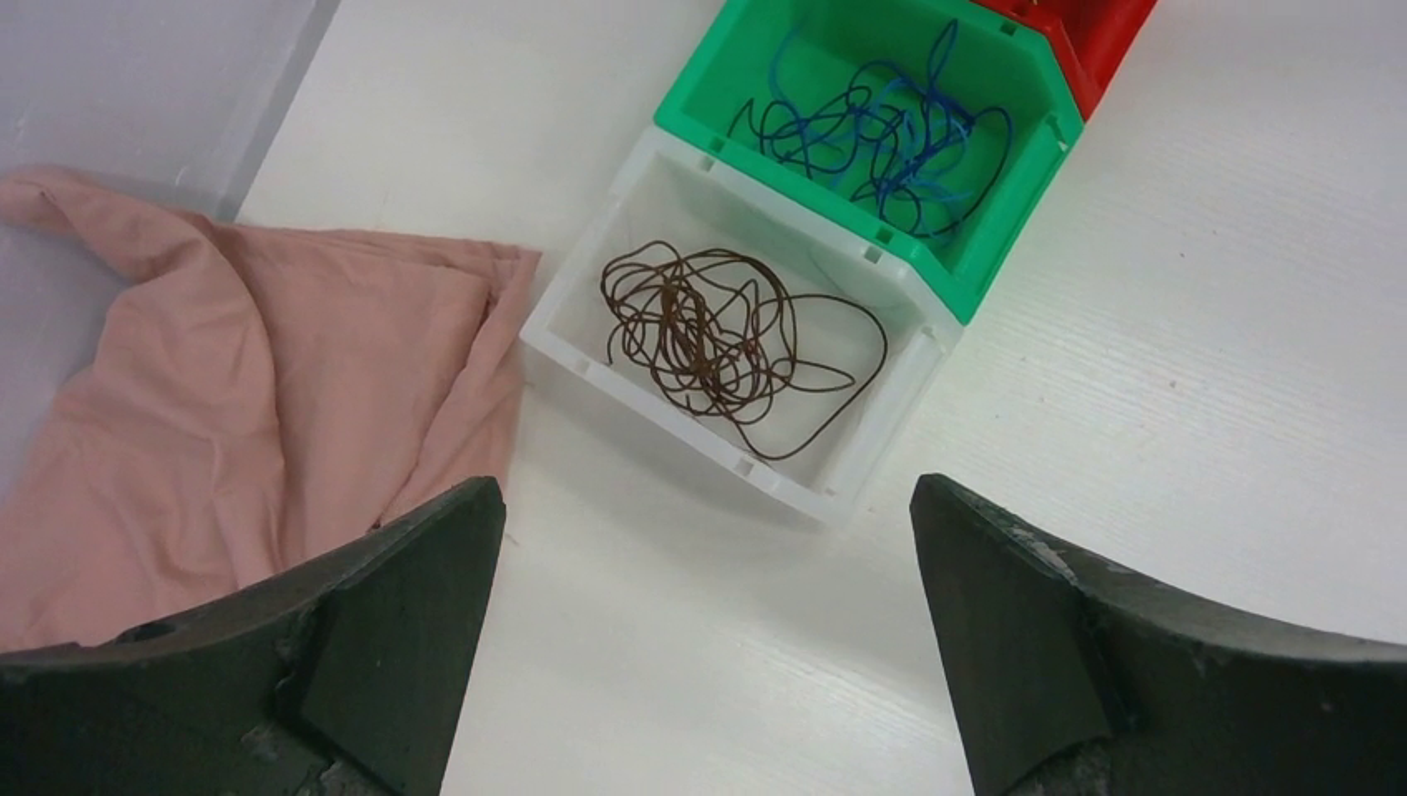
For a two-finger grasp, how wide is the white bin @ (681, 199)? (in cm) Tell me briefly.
11.9 centimetres or so.

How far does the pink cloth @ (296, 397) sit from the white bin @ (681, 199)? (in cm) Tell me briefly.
Approximately 25.8 centimetres.

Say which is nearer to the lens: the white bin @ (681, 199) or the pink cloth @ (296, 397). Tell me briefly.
The white bin, I think.

